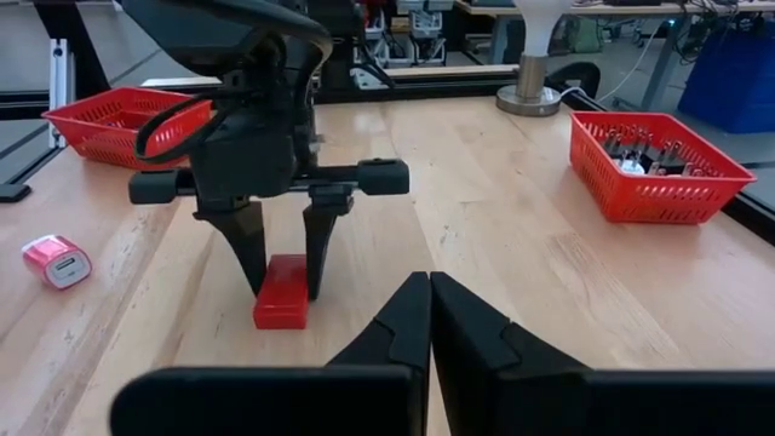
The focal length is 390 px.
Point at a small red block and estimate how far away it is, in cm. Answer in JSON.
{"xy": [283, 294], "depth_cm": 27.5}
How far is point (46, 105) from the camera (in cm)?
57.4
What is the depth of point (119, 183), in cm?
42.9
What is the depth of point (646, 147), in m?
0.419
